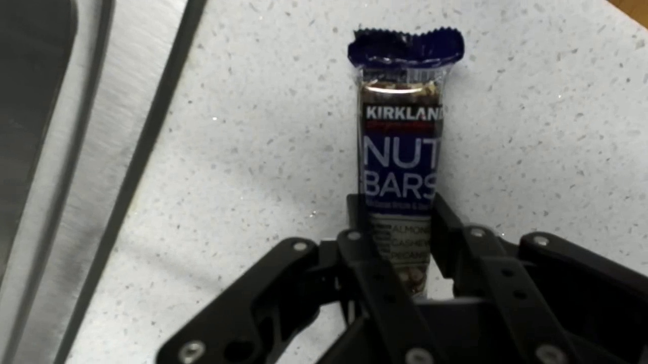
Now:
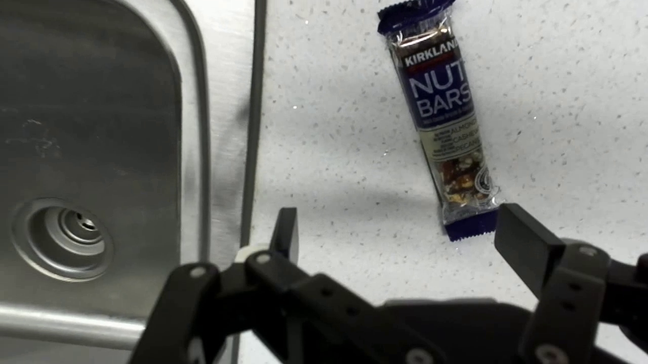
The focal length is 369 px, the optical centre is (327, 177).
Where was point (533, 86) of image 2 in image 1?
[512, 196]
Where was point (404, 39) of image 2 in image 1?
[376, 82]
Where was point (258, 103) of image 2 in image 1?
[168, 97]
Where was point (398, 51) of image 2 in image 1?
[363, 94]
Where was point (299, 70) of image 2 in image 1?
[234, 74]
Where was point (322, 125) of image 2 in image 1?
[243, 153]
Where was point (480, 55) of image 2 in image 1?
[462, 138]
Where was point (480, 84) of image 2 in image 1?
[451, 172]
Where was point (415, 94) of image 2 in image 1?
[365, 160]
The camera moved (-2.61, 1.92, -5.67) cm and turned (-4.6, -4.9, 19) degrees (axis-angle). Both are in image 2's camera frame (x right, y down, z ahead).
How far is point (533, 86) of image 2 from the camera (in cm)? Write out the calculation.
In image 1: (512, 196)
Lens distortion: small
Corrected for the turn = (512, 196) rotated by (4.6, 4.9, -19) degrees = (545, 97)
Parallax in x = 545 - 533 = 12 px
Pixels from centre = 545 - 327 = 218 px
Depth = (focal length * move right - pixels from centre * move ahead) / parallax = (369 * (-2.61) - 218 * (-5.67)) / 12 = (-963.09 - (-1236.06)) / 12 = 272.97 / 12 = 22.7 cm
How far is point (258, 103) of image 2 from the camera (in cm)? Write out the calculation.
In image 1: (168, 97)
Lens distortion: small
Corrected for the turn = (168, 97) rotated by (4.6, 4.9, -19) degrees = (180, 120)
Parallax in x = 180 - 258 = -78 px
Pixels from centre = 180 - 327 = -147 px
Depth = (focal length * move right - pixels from centre * move ahead) / parallax = (369 * (-2.61) - (-147) * (-5.67)) / (-78) = (-963.09 - 833.49) / (-78) = -1796.58 / (-78) = 23.0 cm
